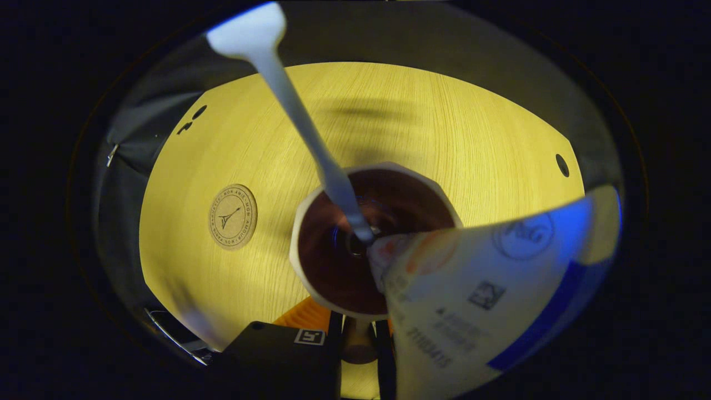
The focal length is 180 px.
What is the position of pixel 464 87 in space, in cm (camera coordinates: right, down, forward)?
(19.8, -24.4, 21.2)

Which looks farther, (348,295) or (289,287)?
(289,287)

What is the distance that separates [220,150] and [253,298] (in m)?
0.258

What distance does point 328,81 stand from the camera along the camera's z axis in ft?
0.755

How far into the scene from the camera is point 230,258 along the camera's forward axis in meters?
0.180

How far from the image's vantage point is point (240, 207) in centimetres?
19.3

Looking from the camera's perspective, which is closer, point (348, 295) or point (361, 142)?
point (348, 295)

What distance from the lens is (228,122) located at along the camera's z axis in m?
0.234

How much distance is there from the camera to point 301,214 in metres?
0.073

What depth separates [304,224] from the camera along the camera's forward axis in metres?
0.075

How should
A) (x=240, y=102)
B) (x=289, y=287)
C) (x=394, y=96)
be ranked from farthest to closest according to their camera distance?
(x=240, y=102), (x=394, y=96), (x=289, y=287)

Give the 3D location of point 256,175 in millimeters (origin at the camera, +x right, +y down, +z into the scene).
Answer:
(-128, -42, 201)

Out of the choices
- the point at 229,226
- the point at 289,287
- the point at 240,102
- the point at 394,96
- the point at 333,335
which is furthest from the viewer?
the point at 240,102

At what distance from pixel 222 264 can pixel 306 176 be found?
0.181 m

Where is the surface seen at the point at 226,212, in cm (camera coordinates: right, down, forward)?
(-17.4, 1.2, 19.3)

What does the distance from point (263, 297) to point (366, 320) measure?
0.560 feet

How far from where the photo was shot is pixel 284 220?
0.185 m

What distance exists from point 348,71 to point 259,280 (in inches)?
15.39

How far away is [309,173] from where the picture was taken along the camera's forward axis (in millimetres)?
195

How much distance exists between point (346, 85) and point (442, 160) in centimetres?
20.1

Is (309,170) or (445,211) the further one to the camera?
(309,170)

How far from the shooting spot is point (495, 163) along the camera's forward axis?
178 mm

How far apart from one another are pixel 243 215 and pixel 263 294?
11.3cm
